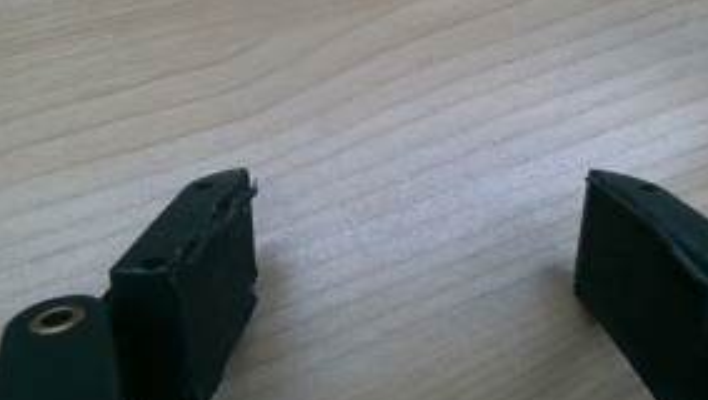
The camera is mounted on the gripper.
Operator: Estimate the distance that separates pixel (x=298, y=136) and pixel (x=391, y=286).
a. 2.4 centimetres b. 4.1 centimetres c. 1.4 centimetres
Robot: b
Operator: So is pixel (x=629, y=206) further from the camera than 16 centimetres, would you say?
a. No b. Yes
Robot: a
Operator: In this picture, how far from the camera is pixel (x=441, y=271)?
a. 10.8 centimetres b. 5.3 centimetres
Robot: a
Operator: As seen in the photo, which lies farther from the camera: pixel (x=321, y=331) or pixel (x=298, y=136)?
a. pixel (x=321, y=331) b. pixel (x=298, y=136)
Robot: b
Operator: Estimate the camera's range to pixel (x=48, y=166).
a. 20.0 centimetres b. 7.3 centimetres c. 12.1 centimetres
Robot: c
